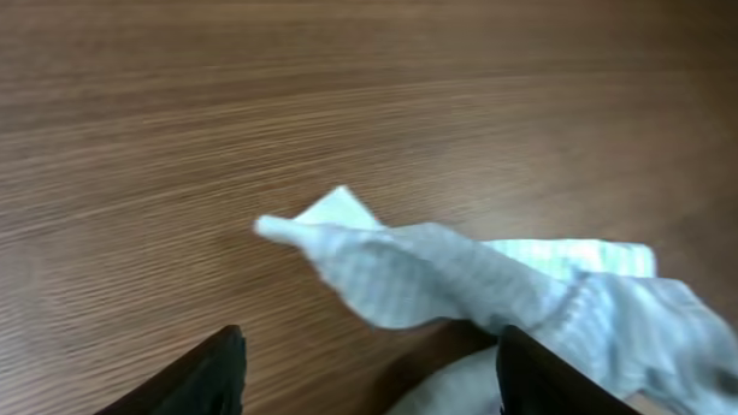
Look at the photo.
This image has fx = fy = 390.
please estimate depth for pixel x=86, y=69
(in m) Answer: 0.194
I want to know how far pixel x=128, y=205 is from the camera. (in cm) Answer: 18.4
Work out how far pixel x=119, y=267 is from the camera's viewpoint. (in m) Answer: 0.175
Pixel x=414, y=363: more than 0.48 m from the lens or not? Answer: no
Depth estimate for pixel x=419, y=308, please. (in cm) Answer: 21.8
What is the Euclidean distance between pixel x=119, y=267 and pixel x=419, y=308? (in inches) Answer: 5.9
